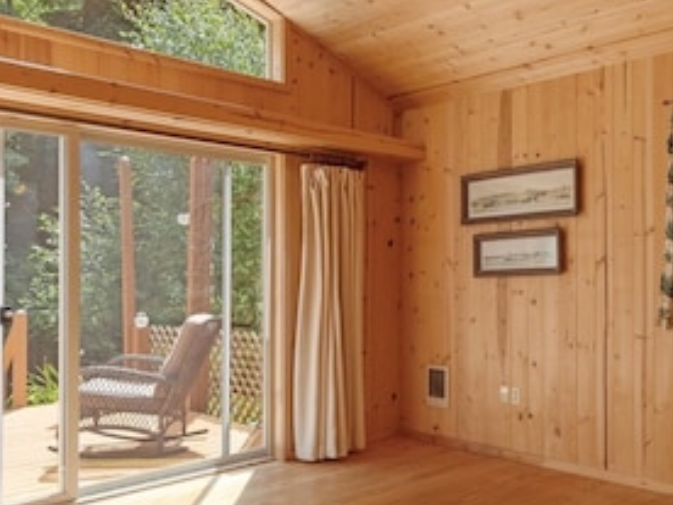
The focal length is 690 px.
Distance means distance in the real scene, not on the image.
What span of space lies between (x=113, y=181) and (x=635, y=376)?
3.06 metres

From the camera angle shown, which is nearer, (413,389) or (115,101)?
(115,101)

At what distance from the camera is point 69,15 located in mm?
3934

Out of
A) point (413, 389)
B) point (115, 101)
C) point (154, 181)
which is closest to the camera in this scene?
point (115, 101)

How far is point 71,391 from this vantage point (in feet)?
13.1

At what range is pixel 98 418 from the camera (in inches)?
164

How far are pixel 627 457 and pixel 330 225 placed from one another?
235 centimetres

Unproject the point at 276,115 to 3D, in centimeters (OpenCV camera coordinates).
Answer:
(-30, -77, 412)

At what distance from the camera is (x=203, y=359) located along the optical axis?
14.6 feet

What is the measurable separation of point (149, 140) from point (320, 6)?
4.16 feet

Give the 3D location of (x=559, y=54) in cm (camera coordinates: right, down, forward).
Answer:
(130, -116, 388)

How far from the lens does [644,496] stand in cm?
338

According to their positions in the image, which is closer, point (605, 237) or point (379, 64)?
point (605, 237)

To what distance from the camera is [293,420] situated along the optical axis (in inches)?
184

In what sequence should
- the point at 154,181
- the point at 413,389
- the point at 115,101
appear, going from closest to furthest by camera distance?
1. the point at 115,101
2. the point at 154,181
3. the point at 413,389

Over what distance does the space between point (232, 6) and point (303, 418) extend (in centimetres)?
263

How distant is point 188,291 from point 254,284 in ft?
1.50

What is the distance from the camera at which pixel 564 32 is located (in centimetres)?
367

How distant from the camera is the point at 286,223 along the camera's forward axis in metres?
4.70

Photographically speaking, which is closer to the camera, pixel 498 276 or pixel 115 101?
pixel 115 101

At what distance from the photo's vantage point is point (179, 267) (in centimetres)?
436

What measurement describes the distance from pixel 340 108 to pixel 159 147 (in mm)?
1237

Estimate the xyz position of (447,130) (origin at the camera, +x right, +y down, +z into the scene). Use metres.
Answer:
(0.79, -0.85, 4.77)
